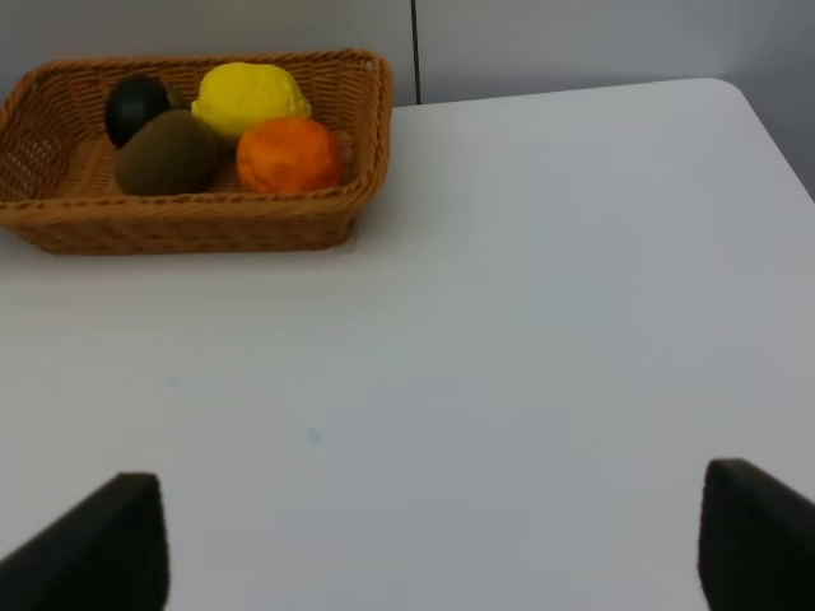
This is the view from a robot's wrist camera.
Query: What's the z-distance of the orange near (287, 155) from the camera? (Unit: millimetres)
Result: 521 mm
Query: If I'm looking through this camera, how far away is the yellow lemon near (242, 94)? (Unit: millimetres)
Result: 573 mm
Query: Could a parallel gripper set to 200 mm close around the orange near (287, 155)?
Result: Yes
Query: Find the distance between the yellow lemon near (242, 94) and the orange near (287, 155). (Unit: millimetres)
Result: 86 mm
